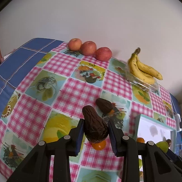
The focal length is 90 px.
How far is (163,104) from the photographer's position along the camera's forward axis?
349mm

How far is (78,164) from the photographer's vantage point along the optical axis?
0.154m

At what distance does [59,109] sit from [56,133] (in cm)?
7.0

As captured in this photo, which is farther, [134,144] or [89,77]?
[89,77]

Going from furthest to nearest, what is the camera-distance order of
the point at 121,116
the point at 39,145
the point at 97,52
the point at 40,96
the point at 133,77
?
the point at 97,52
the point at 133,77
the point at 121,116
the point at 40,96
the point at 39,145

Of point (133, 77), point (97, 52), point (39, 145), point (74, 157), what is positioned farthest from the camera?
point (97, 52)

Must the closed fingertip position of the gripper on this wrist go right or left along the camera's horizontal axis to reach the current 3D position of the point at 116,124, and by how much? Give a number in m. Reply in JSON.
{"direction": "right", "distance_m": 0.072}

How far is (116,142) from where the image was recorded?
0.215 ft

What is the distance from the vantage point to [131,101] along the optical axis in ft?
0.973

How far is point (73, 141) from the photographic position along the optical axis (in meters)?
0.068

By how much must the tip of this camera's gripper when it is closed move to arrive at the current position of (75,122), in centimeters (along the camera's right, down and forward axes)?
(-4.9, 3.8, 9.1)

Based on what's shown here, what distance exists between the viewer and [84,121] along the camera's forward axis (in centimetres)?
10.7

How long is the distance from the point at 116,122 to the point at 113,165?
13.4 centimetres

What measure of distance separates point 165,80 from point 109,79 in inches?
16.90

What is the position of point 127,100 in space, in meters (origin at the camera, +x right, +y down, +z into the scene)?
(0.133, 0.031, 0.296)

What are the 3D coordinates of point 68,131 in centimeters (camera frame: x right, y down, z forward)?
(-6.0, 10.2, 20.1)

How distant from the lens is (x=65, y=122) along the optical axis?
211 mm

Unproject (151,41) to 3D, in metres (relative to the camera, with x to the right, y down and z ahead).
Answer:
(0.299, -0.264, 0.306)

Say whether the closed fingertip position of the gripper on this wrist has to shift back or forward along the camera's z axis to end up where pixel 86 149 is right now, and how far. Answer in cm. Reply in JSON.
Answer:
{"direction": "forward", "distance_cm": 5.6}

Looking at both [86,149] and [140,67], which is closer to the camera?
[86,149]

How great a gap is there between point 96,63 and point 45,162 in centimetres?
38.4

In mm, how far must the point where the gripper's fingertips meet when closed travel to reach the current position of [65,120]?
121

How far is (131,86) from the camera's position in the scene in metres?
0.349

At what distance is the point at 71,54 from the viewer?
0.378 metres

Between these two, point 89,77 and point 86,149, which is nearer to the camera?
point 86,149

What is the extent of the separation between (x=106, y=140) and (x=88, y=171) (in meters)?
0.101

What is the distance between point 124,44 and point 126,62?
0.367ft
